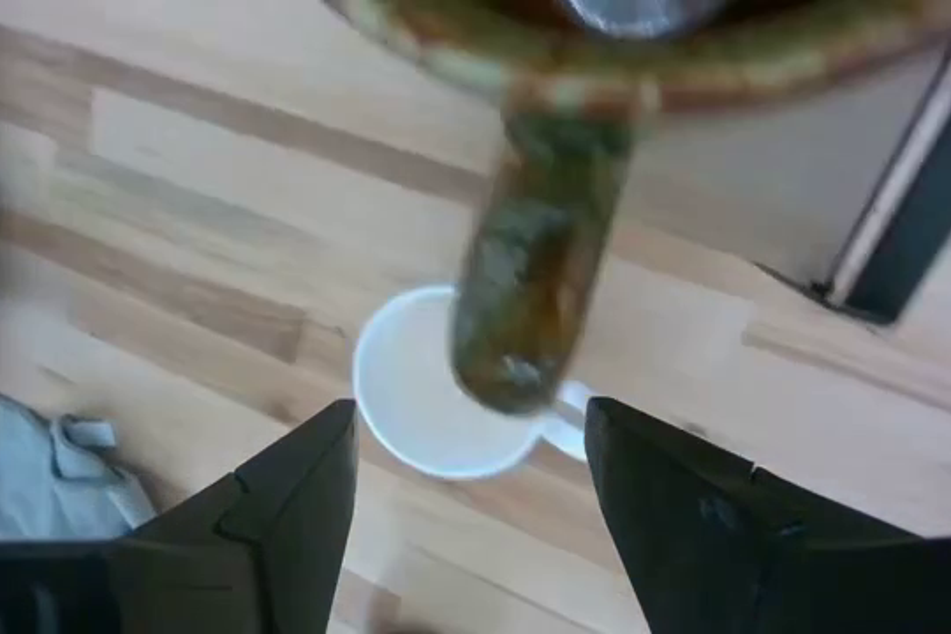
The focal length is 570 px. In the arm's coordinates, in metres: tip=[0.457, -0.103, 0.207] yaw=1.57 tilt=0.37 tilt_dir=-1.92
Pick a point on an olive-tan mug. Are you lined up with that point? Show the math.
Olive-tan mug: pixel (559, 51)
Going straight down, the gripper lands at: (575, 265)
Offset right in the picture ≈ 0.018 m, after correcting for the viewing angle (in raw pixels, the point is left of the landing spot)
Offset up in the picture ≈ 0.055 m
Picture right, in the arm's axes = (cos(yaw), sin(yaw)) = (cos(1.57), sin(1.57)) = (0.001, 1.000)
Picture up, in the arm's axes = (-sin(yaw), cos(yaw)) = (-1.000, 0.001)
Move = offset right × picture right + offset up × picture up = 0.018 × (0.001, 1.000) + 0.055 × (-1.000, 0.001) = (-0.055, 0.018) m
New position = tip + move = (0.457, -0.103) + (-0.055, 0.018) = (0.402, -0.085) m
Length of the move = √((-0.055)² + 0.018²) = 0.058 m
Lined up (within 0.02 m)? 0.058 ≥ 0.02, so no
